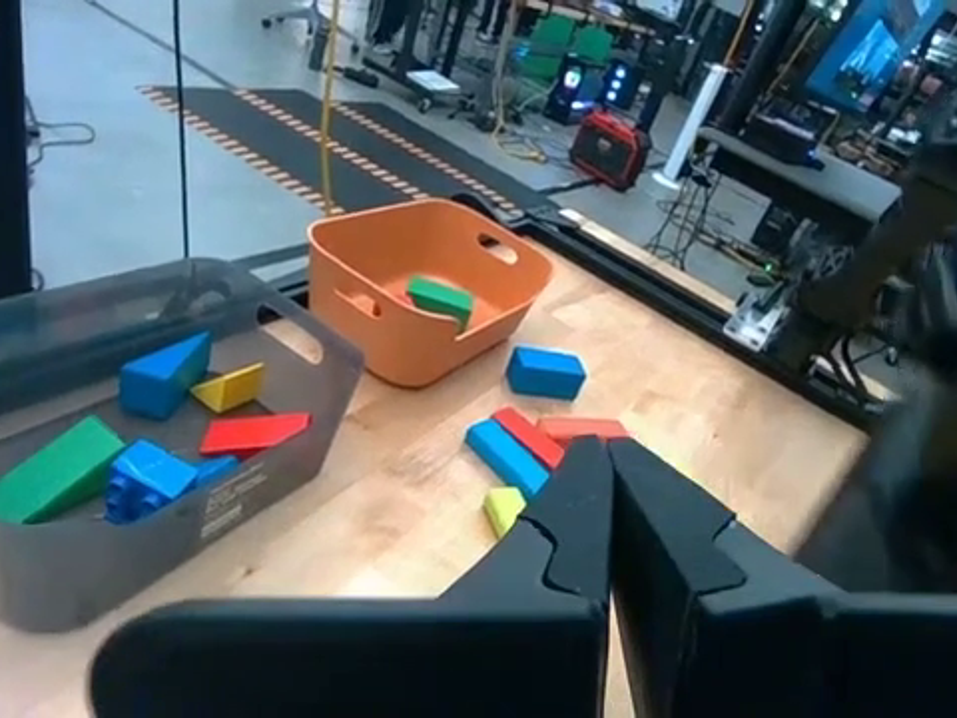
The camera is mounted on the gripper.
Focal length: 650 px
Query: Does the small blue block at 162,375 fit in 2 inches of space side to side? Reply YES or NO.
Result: YES.
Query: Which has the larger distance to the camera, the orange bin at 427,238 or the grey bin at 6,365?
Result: The orange bin.
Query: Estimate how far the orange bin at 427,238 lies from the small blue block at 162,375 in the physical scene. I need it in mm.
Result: 296 millimeters.
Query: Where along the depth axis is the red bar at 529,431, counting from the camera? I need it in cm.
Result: 48.8 centimeters.
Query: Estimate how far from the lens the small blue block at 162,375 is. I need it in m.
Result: 0.376 meters.
